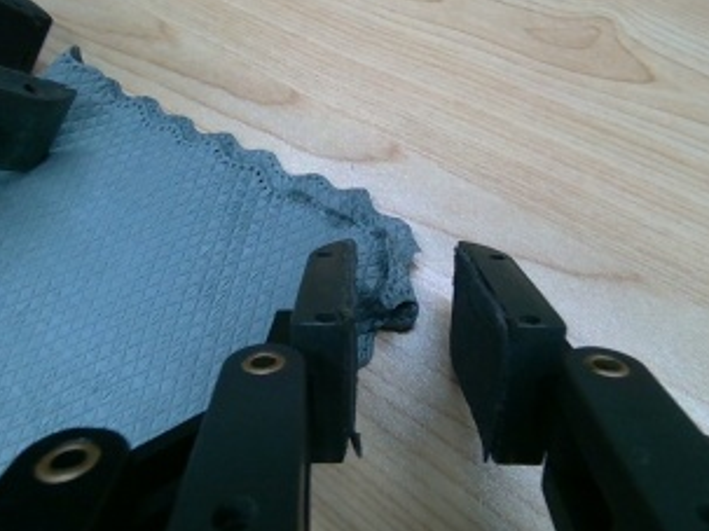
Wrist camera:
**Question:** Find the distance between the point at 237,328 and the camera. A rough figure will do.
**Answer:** 10 cm

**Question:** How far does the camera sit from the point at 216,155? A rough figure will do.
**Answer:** 12 cm

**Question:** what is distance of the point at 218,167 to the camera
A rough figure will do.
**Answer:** 12 cm

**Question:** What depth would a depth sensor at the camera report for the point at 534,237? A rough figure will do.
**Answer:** 12 cm

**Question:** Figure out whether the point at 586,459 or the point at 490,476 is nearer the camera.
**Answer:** the point at 586,459

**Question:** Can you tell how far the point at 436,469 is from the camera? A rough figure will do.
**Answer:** 10 cm

